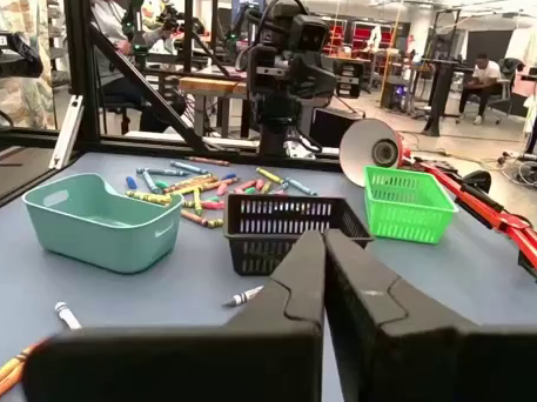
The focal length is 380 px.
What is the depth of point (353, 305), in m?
0.071
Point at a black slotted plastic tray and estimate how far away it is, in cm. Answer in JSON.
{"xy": [268, 219], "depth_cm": 47.0}
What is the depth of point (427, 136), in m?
3.945
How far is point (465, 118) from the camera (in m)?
4.422
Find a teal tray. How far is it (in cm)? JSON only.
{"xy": [112, 230], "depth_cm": 36.8}
